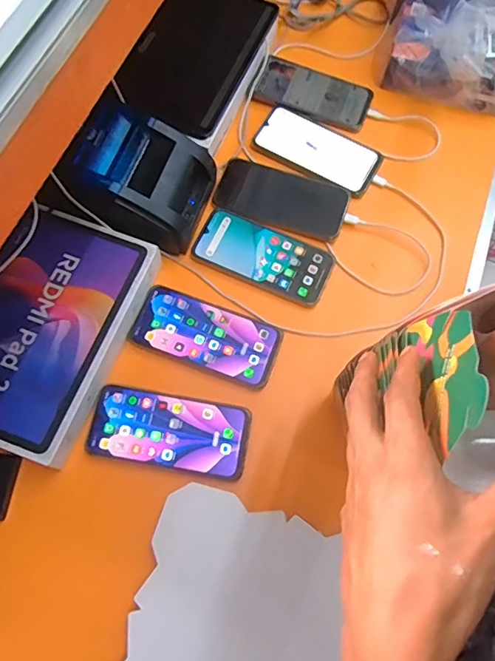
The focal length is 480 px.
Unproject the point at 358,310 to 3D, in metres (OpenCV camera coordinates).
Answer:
(0.138, -0.025, 0.593)

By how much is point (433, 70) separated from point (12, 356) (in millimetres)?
663

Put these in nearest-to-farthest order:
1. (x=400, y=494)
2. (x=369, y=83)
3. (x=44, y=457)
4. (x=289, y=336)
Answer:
(x=400, y=494)
(x=44, y=457)
(x=289, y=336)
(x=369, y=83)

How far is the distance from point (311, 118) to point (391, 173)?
0.459 ft

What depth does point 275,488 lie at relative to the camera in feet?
1.642

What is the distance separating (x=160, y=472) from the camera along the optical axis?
1.661 feet

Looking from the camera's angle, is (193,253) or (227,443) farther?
(193,253)

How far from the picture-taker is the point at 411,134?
0.685 metres

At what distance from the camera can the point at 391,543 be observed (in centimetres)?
21.4

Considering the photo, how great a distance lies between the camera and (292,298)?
0.587 metres

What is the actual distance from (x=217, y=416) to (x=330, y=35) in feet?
2.023

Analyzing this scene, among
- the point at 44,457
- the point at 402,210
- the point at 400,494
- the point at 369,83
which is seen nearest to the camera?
the point at 400,494

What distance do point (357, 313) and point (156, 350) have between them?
0.248 metres

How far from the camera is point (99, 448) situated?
51.0 cm

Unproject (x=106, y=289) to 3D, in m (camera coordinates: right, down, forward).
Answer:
(-0.160, -0.046, 0.539)

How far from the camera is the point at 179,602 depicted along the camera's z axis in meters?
0.466

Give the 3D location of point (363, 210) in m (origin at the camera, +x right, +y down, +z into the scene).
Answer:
(0.154, -0.159, 0.630)

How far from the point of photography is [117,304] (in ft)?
1.760

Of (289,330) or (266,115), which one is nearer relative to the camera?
(289,330)

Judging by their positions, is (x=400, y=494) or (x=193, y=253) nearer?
(x=400, y=494)

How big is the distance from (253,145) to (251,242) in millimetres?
154

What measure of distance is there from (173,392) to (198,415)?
3.9 cm

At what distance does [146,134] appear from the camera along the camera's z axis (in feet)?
1.843
